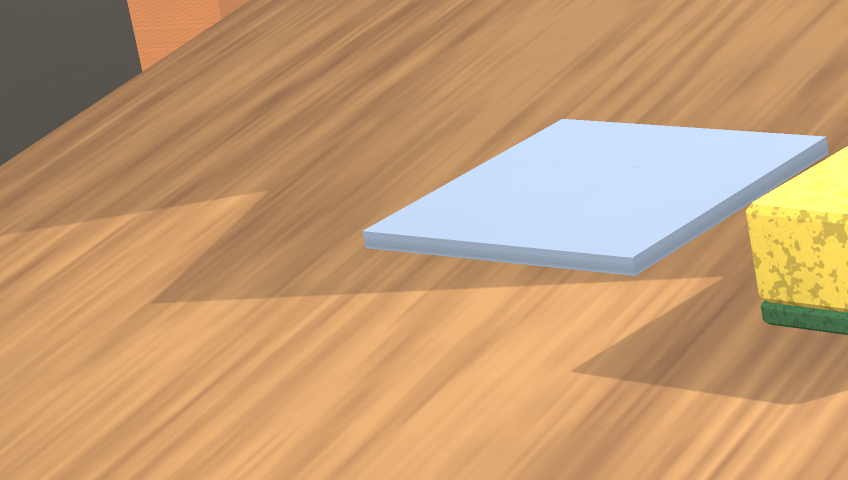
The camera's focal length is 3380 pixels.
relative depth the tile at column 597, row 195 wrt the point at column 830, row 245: 5 inches
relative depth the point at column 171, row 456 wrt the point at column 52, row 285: -6 inches
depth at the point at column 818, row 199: 35 inches
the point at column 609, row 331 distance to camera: 36 inches
